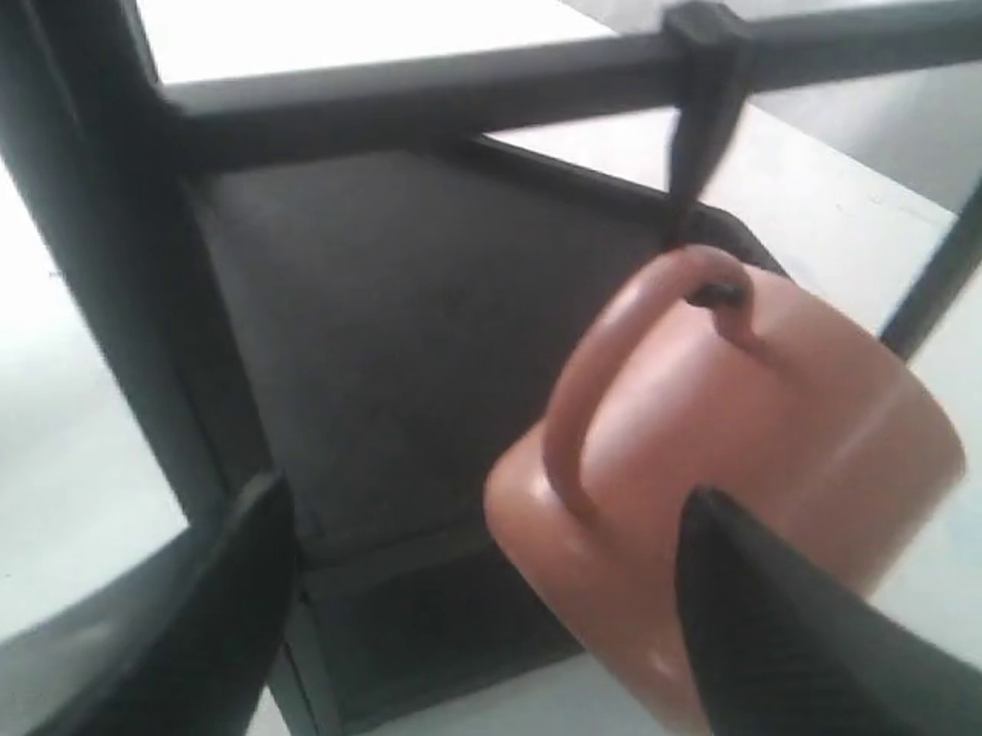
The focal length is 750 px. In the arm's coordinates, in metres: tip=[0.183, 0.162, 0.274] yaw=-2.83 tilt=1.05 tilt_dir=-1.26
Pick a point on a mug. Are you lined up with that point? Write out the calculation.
Mug: at (767, 416)
Where the gripper would land if it went straight down: below the picture
Gap right in the picture ≈ 0.060 m
Gap up in the picture ≈ 0.042 m
Picture right, in the arm's axes = (cos(yaw), sin(yaw)) = (cos(-2.83), sin(-2.83)) = (-0.952, -0.307)
Picture up, in the arm's axes = (-sin(yaw), cos(yaw)) = (0.307, -0.952)
Move = gap right · picture right + gap up · picture up = 0.060 · (-0.952, -0.307) + 0.042 · (0.307, -0.952) = (-0.044, -0.058) m
Target = tip + move = (0.183, 0.162) + (-0.044, -0.058) = (0.139, 0.104) m
Length of the move = √((-0.044)² + (-0.058)²) = 0.073 m
Lined up (within 0.02 m)? 0.073 ≥ 0.02, so no
